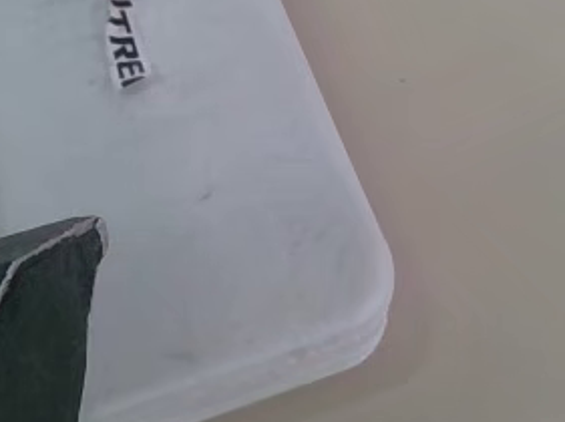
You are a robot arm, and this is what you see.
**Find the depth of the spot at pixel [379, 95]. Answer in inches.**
8.6 inches.

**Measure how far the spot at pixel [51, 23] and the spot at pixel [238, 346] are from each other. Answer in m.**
0.103 metres.

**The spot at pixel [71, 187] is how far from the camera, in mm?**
182 millimetres.

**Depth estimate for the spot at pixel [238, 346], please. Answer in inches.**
6.3 inches.

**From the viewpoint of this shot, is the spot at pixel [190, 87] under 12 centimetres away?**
No.

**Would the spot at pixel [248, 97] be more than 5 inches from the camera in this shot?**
Yes.

